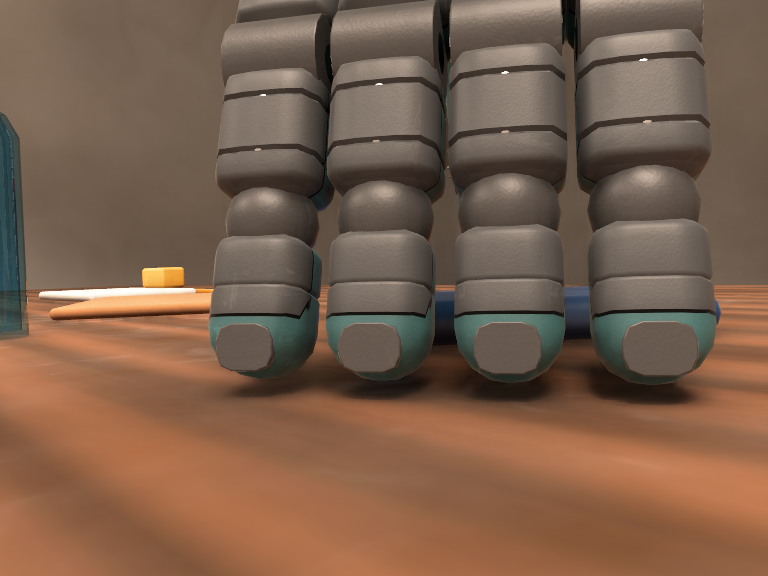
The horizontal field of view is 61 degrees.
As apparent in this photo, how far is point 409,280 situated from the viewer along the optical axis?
13.8cm

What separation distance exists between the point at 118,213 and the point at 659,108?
362.8 cm

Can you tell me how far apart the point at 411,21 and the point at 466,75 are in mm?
20

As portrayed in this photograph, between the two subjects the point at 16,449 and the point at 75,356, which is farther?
the point at 75,356

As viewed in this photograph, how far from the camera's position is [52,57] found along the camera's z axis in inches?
126.43

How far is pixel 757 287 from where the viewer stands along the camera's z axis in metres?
0.57

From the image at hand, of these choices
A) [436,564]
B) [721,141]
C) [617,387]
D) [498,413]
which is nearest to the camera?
[436,564]

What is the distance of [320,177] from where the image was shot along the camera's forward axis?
6.15 inches

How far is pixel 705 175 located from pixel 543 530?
454.7 centimetres

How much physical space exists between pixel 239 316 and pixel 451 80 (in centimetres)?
7.2

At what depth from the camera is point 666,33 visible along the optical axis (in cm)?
13.6

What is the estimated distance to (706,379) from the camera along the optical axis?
15.0 cm

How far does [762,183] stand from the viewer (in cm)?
385.5

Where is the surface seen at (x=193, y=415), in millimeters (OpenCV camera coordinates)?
(-38, 25, 129)

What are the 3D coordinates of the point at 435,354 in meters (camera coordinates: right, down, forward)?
(0.016, 0.021, 0.206)

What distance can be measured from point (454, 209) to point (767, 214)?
2.24 m

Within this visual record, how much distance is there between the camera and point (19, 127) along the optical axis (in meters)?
3.11

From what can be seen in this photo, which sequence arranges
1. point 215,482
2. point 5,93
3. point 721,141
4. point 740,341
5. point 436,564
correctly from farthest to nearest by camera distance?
1. point 721,141
2. point 5,93
3. point 740,341
4. point 215,482
5. point 436,564

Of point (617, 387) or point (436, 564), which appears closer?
point (436, 564)

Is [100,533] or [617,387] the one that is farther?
[617,387]

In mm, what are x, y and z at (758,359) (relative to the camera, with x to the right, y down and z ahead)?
(102, 19, 177)

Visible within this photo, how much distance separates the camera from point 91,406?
0.14 m
